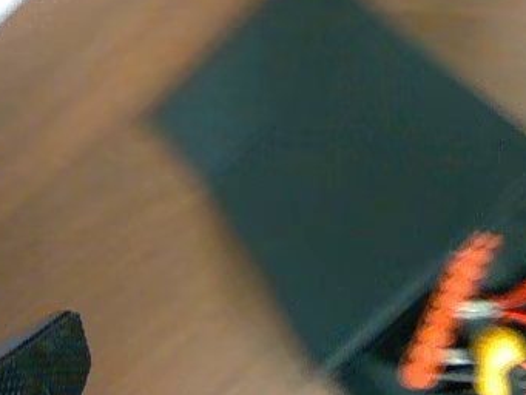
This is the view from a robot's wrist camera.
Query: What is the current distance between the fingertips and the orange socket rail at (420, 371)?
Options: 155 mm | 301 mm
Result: 301 mm
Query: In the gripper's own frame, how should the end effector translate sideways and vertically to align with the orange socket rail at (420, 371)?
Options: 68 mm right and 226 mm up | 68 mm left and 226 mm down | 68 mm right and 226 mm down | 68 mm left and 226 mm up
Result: 68 mm right and 226 mm down
